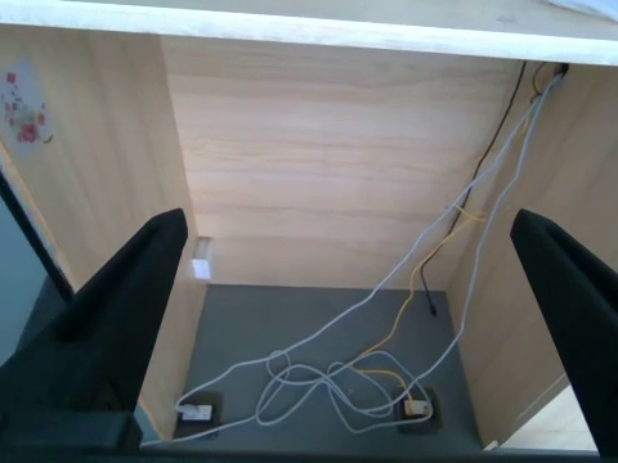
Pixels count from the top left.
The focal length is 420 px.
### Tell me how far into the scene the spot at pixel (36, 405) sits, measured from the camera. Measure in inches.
about 2.9 inches

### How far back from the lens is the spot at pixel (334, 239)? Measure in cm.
about 115.3 centimeters

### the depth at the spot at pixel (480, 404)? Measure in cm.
about 104.2 centimeters

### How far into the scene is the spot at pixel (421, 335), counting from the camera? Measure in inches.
about 47.2 inches

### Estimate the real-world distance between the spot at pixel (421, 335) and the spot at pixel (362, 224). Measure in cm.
about 36.9 centimeters

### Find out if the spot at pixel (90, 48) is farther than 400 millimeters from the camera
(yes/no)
yes

